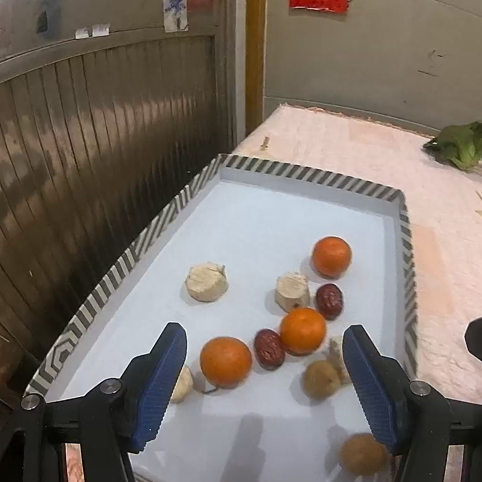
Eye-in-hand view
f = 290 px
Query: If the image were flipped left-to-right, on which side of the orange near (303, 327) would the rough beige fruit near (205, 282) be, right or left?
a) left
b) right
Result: b) right
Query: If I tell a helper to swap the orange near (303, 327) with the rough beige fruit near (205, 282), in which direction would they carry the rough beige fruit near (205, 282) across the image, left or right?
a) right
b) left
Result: a) right
